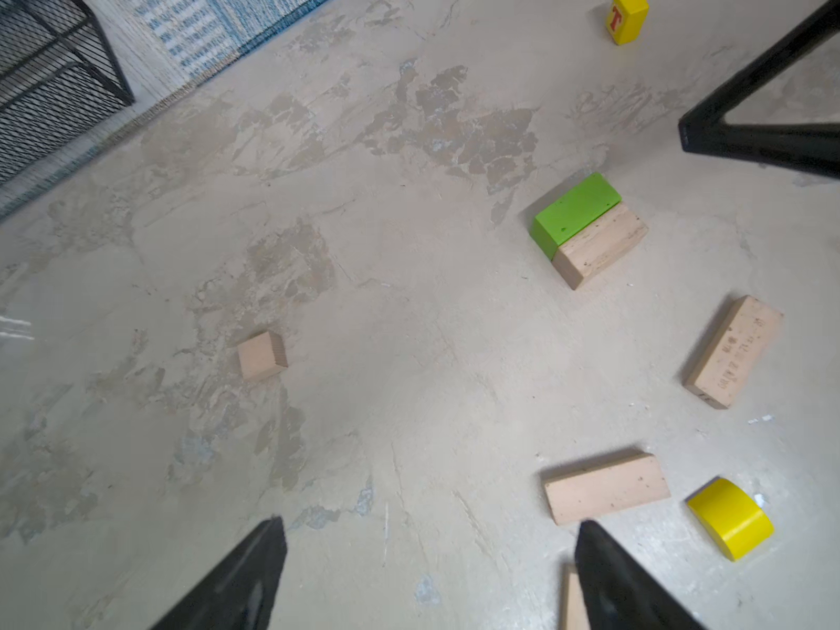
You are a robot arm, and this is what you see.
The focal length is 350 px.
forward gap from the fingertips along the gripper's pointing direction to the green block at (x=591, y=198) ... 21.3 centimeters
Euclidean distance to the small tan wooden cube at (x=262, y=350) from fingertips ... 23.8 centimeters
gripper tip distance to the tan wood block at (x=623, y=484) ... 19.6 centimeters
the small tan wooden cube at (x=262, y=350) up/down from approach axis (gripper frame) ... 7.4 centimeters down
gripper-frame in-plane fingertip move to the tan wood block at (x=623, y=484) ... 12.8 centimeters to the right, then 11.4 centimeters down
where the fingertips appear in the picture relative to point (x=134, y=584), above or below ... above
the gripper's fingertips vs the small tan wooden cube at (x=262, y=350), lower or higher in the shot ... lower
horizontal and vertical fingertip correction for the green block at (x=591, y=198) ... 12.8 centimeters to the right, then 3.4 centimeters up
